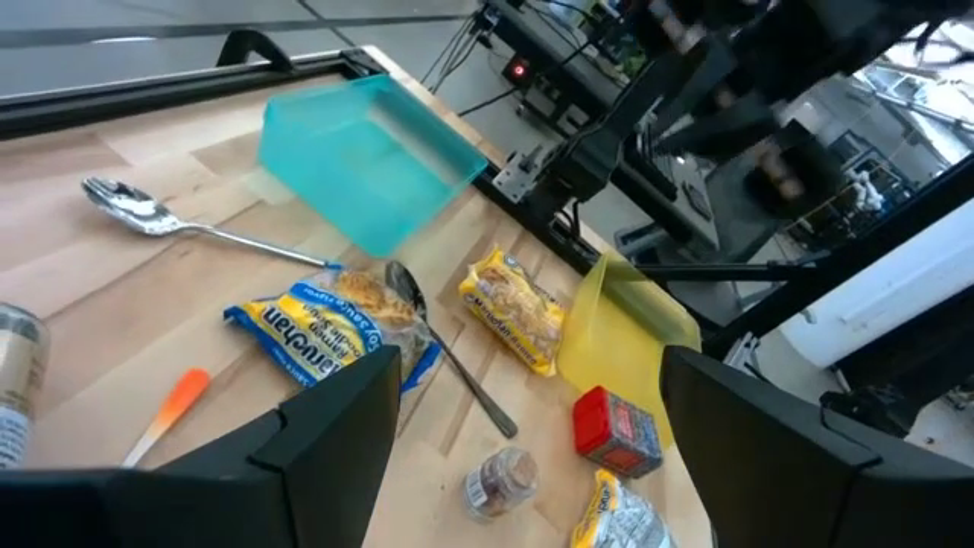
Turn this picture upside down. Is the yellow ramen pack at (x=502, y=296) then on the left or right of the packet at (x=340, y=314)?
A. left B. right
A.
Suppose the robot picks up the packet at (x=340, y=314), then the yellow ramen pack. Which way does its hand move between the picks, left or right?
A. right B. left
A.
